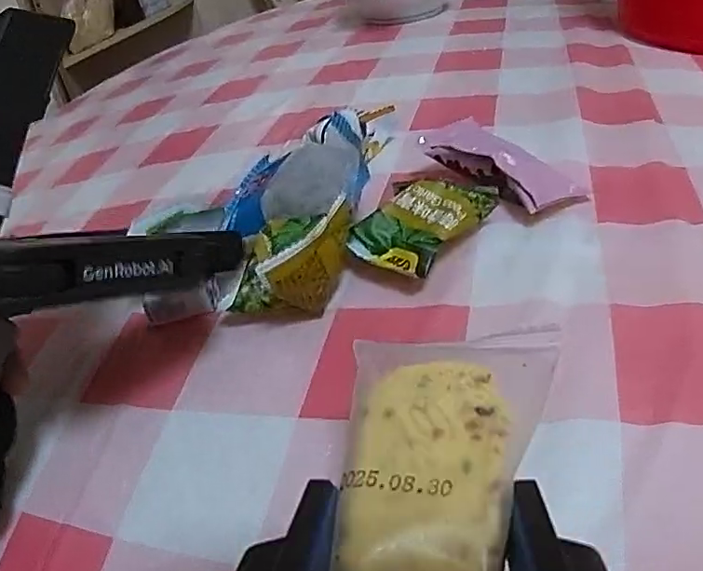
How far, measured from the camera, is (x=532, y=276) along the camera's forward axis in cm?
22.2

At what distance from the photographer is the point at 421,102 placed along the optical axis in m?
0.390

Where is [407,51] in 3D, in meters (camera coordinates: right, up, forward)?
(0.046, 0.216, 0.496)

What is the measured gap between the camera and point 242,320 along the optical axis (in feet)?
0.804

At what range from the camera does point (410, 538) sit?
101 mm

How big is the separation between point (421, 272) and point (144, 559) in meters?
0.149

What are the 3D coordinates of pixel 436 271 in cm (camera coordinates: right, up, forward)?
(3.5, 0.6, 23.9)

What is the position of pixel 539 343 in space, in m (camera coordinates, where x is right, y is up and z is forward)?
(0.066, -0.020, 0.193)

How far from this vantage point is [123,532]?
17.3 cm

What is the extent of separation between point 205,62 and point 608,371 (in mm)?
621

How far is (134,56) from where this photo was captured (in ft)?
3.697

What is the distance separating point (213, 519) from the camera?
0.170 meters

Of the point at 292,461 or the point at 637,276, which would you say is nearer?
the point at 292,461

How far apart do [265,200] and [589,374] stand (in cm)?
16.1

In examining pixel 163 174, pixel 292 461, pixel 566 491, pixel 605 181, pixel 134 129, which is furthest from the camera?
pixel 134 129

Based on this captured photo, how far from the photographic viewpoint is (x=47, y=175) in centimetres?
49.7

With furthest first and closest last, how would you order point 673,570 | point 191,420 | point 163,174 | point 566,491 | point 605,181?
point 163,174 > point 605,181 > point 191,420 > point 566,491 > point 673,570

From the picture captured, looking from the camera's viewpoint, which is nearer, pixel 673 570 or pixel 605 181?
pixel 673 570

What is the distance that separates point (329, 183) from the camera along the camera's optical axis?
25.4 cm

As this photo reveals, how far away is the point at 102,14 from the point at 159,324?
39.71 inches

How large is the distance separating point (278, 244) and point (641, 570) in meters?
0.168

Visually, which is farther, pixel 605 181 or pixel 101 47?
pixel 101 47

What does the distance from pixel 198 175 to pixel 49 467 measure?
0.230m
